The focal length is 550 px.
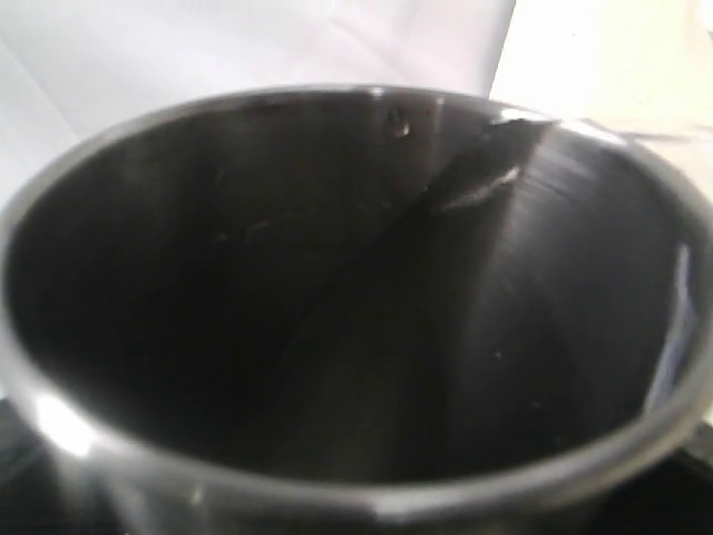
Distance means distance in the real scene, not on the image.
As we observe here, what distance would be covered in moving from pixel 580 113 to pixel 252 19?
0.872ft

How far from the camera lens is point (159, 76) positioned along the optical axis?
1.271 ft

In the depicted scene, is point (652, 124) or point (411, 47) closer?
point (652, 124)

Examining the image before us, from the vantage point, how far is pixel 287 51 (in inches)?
17.47

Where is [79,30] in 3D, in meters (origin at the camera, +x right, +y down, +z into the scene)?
(-0.179, -0.138, 0.362)

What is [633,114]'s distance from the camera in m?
0.384

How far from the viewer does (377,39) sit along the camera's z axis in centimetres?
49.2

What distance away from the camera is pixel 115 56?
373 mm

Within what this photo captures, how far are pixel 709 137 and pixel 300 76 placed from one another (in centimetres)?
29.0

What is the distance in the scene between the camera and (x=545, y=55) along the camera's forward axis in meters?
0.503

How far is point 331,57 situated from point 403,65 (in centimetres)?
7.7

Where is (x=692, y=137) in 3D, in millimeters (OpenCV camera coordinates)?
(205, -63, 335)

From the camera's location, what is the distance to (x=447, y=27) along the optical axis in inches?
21.16

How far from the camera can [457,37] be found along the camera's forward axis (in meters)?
0.543

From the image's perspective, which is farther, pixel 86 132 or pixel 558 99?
pixel 558 99

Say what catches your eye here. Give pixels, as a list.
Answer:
- metal cup (333, 291)

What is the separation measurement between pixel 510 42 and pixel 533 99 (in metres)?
0.107

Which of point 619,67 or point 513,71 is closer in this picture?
point 619,67
